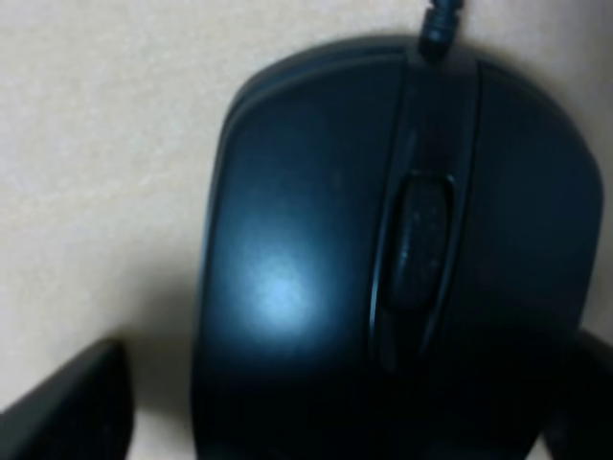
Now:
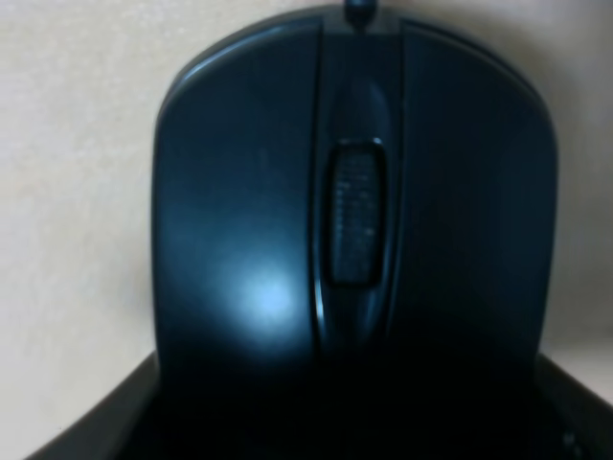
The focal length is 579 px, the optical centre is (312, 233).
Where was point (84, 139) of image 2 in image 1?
[56, 180]
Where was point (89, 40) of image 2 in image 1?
[61, 67]
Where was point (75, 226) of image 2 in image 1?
[45, 279]
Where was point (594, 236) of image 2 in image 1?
out of view
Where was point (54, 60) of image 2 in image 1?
[21, 90]
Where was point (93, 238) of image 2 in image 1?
[66, 292]
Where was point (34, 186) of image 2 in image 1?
out of view
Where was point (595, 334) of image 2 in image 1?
out of view
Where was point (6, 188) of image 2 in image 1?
out of view
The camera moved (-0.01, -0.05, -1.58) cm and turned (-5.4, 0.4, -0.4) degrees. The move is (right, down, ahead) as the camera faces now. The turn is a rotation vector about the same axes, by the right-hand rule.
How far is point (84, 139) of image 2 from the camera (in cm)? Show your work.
Same point in image 1: (56, 180)
Lens distortion: small
Corrected for the turn = (56, 180) rotated by (5.4, -0.4, 0.4) degrees = (48, 122)
Parallax in x = 48 - 84 = -36 px
Pixels from centre = 48 - 312 = -264 px
Depth = (focal length * move right - pixels from centre * move ahead) / parallax = (579 * (-0.01) - (-264) * (-1.58)) / (-36) = (-5.79 - 417.12) / (-36) = -422.91 / (-36) = 11.7 cm
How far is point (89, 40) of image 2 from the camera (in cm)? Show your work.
Same point in image 1: (61, 67)
Lens distortion: small
Corrected for the turn = (61, 67) rotated by (5.4, -0.4, 0.4) degrees = (49, 4)
Parallax in x = 49 - 89 = -40 px
Pixels from centre = 49 - 312 = -263 px
Depth = (focal length * move right - pixels from centre * move ahead) / parallax = (579 * (-0.01) - (-263) * (-1.58)) / (-40) = (-5.79 - 415.54) / (-40) = -421.33 / (-40) = 10.5 cm
